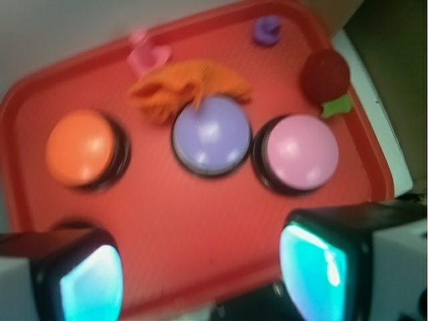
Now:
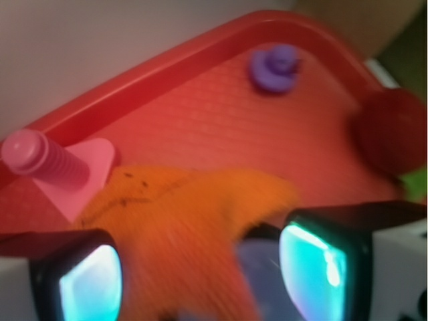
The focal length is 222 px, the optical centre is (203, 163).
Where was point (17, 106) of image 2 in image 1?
[131, 23]
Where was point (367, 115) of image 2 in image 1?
[307, 62]
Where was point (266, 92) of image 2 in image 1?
[259, 44]
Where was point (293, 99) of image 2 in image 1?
[274, 51]
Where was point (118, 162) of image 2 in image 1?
[170, 63]
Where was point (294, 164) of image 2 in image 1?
[261, 85]
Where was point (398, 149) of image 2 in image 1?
[317, 82]
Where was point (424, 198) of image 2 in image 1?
[330, 117]
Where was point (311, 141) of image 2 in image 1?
[276, 76]
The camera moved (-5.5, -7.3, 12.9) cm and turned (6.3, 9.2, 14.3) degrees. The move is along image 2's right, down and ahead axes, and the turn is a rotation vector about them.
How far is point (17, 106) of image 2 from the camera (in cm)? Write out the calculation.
Match in image 1: (131, 23)
Lens distortion: too large to triangulate
Estimated depth ≈ 11.0 cm
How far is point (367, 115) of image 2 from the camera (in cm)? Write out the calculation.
Match in image 1: (307, 62)
Lens distortion: too large to triangulate
Estimated depth ≈ 13.0 cm
